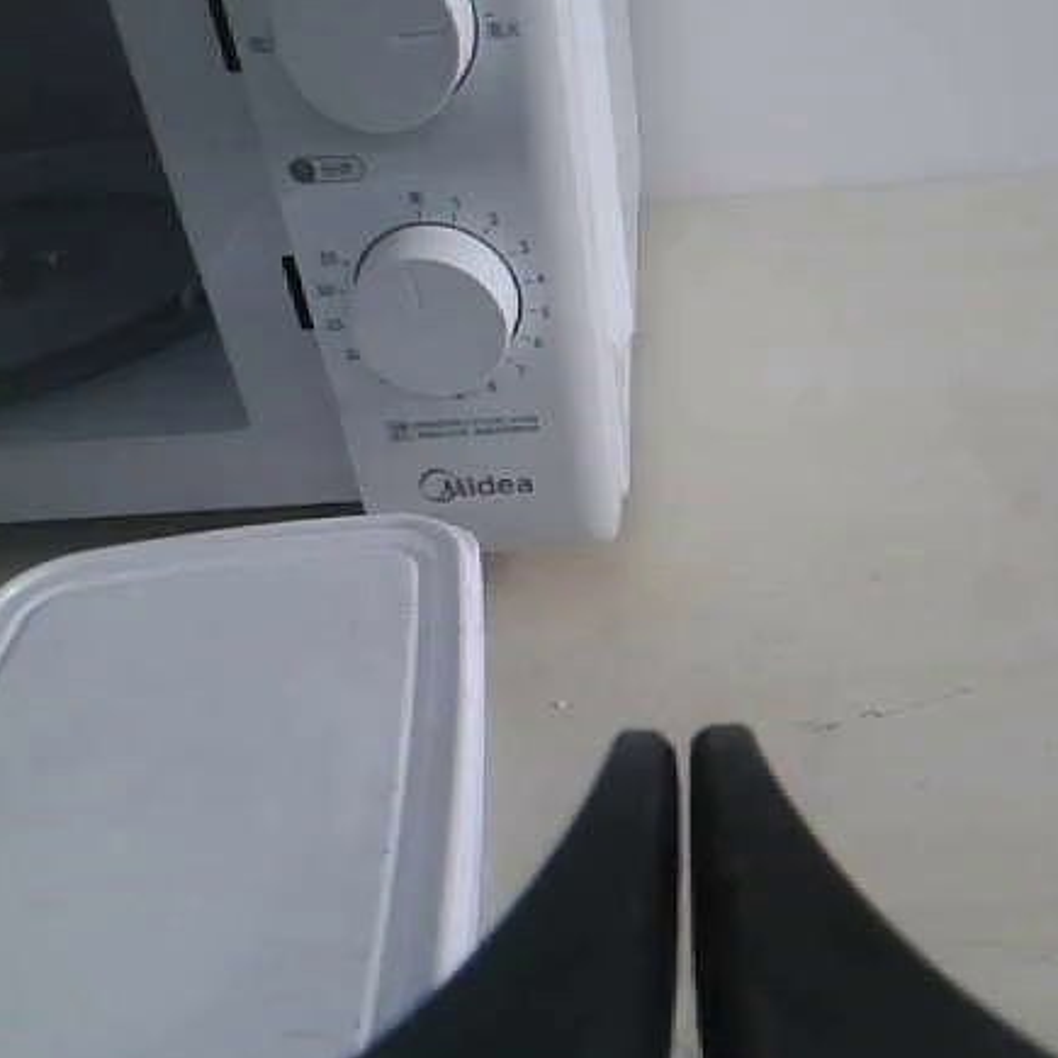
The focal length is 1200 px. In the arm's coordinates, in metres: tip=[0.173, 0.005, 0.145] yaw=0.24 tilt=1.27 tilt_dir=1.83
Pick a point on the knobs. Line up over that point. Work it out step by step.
Knobs: pixel (436, 307)
Going straight down, the gripper lands: below the image
Offset right in the image ≈ -0.069 m
Offset up in the image ≈ 0.213 m
Image right, in the arm's axes = (cos(yaw), sin(yaw)) = (cos(0.24), sin(0.24)) = (0.971, 0.238)
Image up, in the arm's axes = (-sin(yaw), cos(yaw)) = (-0.238, 0.971)
Move = offset right × image right + offset up × image up = -0.069 × (0.971, 0.238) + 0.213 × (-0.238, 0.971) = (-0.118, 0.190) m
Target = tip + move = (0.173, 0.005) + (-0.118, 0.190) = (0.055, 0.195) m
Distance to move = √((-0.118)² + 0.190²) = 0.224 m
Lined up already (within 0.02 m)? 0.224 ≥ 0.02, so no
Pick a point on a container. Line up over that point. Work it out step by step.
Container: pixel (183, 789)
Going straight down, the gripper lands: below the image
Offset right in the image ≈ -0.117 m
Offset up in the image ≈ 0.099 m
Image right, in the arm's axes = (cos(yaw), sin(yaw)) = (cos(0.24), sin(0.24)) = (0.971, 0.238)
Image up, in the arm's axes = (-sin(yaw), cos(yaw)) = (-0.238, 0.971)
Move = offset right × image right + offset up × image up = -0.117 × (0.971, 0.238) + 0.099 × (-0.238, 0.971) = (-0.137, 0.068) m
Target = tip + move = (0.173, 0.005) + (-0.137, 0.068) = (0.036, 0.073) m
Distance to move = √((-0.137)² + 0.068²) = 0.153 m
Lined up already (within 0.02 m)? 0.153 ≥ 0.02, so no
